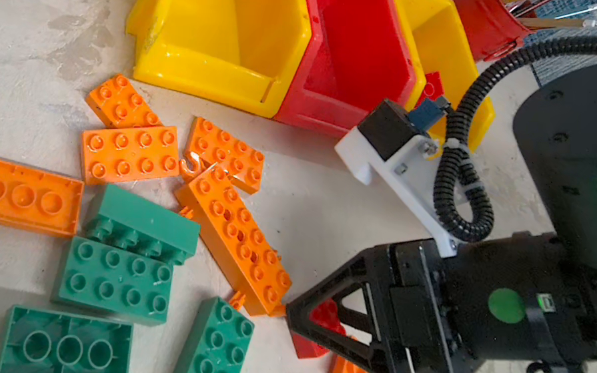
Prompt: Compared with the red brick located at (305, 346), is the spot at (585, 273) farther from the camera? (Y/N)
Response: N

Prompt: In three-dimensional space, how far apart are the red brick located at (305, 346) and the spot at (538, 101) (millimetres)?
Response: 204 millimetres

Prompt: From the camera's point of view, is the spot at (217, 215) or the spot at (538, 101) farther away?
Response: The spot at (217, 215)

Prompt: What's the range from the camera to the spot at (589, 296) (millimetres)?
Response: 243 millimetres

Prompt: What is the distance between the camera and the spot at (465, 302) (millimetres)?
Response: 269 millimetres

Prompt: Range to the spot at (286, 241) (millimetres)?
Response: 364 millimetres

